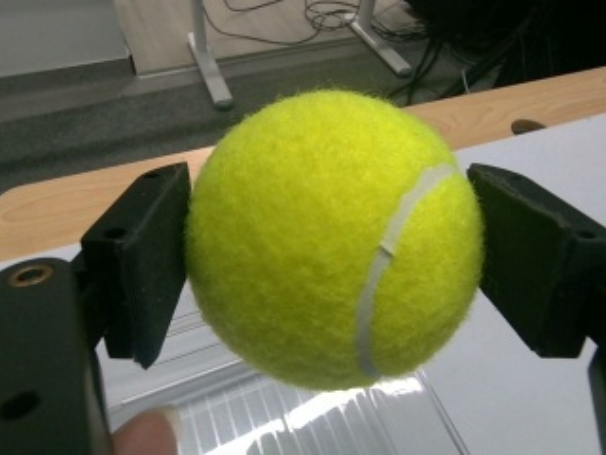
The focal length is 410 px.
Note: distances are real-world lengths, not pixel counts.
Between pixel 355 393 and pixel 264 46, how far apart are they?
181.9 cm

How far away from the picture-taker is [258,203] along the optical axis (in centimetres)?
8.1

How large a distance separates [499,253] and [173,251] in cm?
7.6

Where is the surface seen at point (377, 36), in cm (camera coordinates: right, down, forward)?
(34.5, -87.8, 188.4)

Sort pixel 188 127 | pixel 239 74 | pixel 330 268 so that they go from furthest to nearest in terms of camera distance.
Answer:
pixel 239 74, pixel 188 127, pixel 330 268

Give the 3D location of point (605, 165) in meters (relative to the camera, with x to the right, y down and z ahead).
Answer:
(0.307, -0.063, 0.415)

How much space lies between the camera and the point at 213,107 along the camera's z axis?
4.922ft

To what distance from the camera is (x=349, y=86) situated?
1.672 m

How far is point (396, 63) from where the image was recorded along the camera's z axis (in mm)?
1764

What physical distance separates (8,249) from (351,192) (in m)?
0.343

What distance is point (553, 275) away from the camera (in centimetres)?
7.9

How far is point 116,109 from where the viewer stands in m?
1.440

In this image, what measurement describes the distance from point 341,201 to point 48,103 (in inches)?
66.22

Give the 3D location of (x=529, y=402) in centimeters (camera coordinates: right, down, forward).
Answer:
(14.0, 10.8, 25.3)

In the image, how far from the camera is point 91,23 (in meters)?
1.478

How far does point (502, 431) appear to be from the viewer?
240 mm

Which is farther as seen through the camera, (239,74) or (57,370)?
(239,74)

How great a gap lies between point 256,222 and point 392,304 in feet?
0.101

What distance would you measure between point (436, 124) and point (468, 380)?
307 millimetres

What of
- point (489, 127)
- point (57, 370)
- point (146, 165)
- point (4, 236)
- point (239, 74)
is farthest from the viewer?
point (239, 74)

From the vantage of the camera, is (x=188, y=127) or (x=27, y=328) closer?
(x=27, y=328)

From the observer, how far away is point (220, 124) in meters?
1.441

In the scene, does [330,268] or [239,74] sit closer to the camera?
[330,268]
